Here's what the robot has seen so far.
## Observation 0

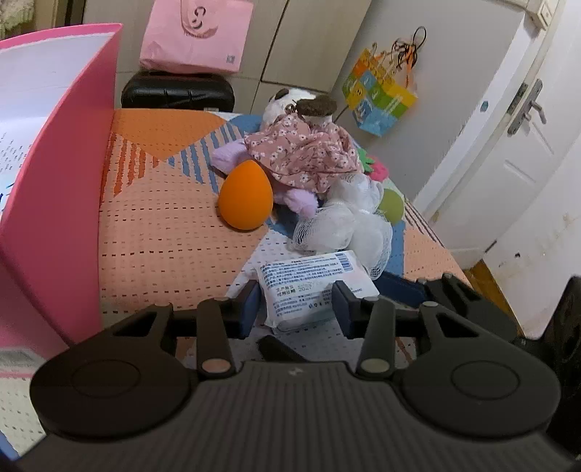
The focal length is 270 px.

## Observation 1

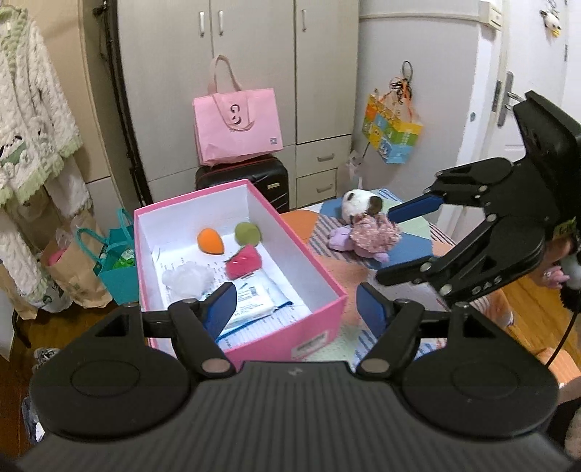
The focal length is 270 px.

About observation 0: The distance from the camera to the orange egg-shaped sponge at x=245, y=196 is 18.2 cm.
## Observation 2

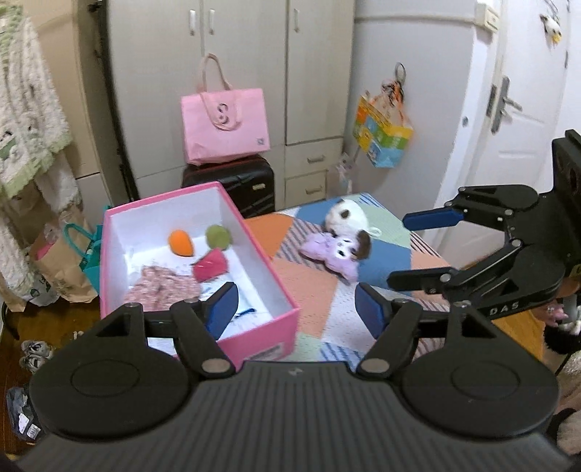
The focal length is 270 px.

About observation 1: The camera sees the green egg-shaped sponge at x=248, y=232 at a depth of 46.6 cm.
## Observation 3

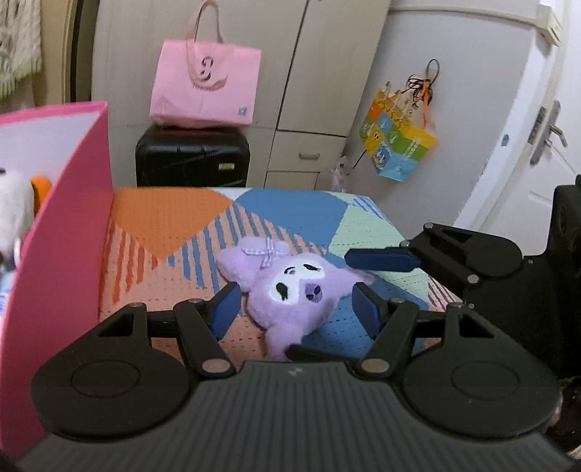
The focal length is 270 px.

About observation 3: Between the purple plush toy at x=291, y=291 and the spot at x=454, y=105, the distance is 75.9 cm.
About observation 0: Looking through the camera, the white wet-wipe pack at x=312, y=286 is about 15.1 cm away.
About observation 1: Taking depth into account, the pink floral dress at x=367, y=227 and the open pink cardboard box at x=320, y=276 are 15.0 cm apart.
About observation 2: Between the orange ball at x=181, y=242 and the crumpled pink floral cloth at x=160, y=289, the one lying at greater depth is the orange ball.
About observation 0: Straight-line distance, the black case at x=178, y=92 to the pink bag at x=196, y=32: 19.7 cm.
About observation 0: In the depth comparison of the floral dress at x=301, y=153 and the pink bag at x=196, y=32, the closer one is the floral dress.
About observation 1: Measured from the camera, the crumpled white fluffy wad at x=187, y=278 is 39.9 cm away.
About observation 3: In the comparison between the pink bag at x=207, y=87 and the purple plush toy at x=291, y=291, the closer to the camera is the purple plush toy.
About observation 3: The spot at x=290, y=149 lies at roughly 109.0 cm from the camera.
